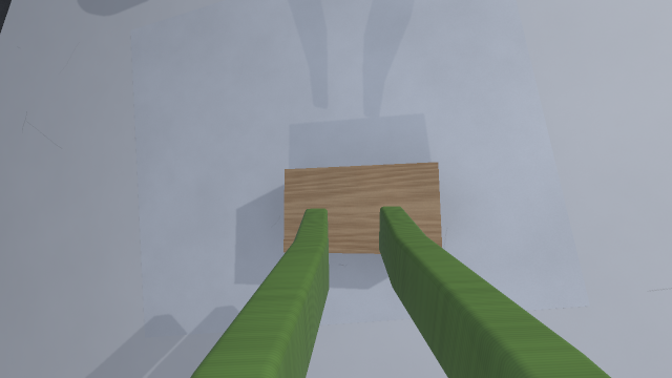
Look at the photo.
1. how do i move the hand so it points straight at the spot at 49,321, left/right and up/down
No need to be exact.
Jog 0.24 metres to the left and 0.12 metres down.
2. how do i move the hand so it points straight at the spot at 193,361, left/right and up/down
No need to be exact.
Jog 0.11 metres to the left and 0.13 metres down.
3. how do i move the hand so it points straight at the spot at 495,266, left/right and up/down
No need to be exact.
Jog 0.09 metres to the right and 0.04 metres down.
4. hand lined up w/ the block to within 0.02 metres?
yep
